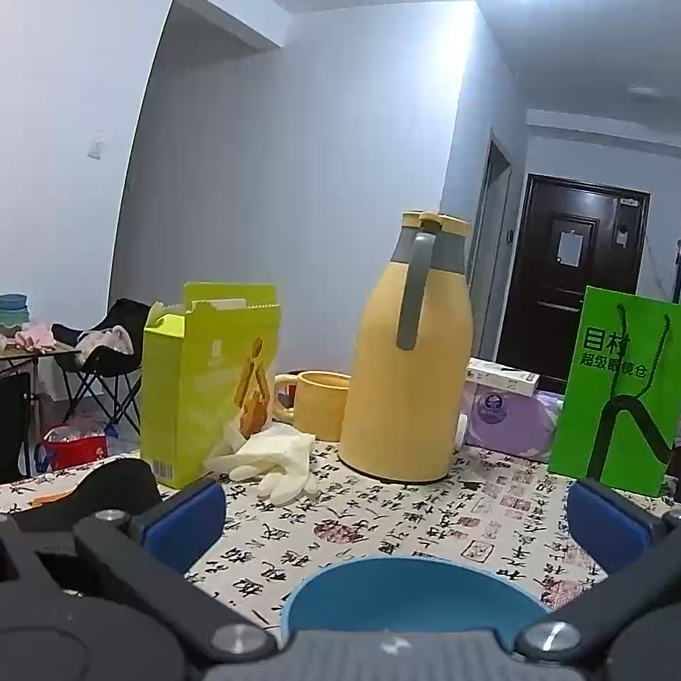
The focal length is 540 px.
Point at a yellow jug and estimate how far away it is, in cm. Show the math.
Pixel: (414, 341)
Endpoints: (390, 480), (436, 213)
Apparent size = sqrt((436 - 390)^2 + (480 - 213)^2) = 271 px
Real size ≈ 32.4 cm
Distance from the camera = focal length * real size / apparent size = 540 * 32.4 / 271 = 64.6 cm
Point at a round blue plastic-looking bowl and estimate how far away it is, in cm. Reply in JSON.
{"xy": [374, 593], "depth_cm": 31.4}
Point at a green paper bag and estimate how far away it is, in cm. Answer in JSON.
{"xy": [629, 373], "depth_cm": 72.4}
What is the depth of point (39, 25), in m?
1.783
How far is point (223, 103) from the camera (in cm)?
362.0
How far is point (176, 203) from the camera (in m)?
3.801
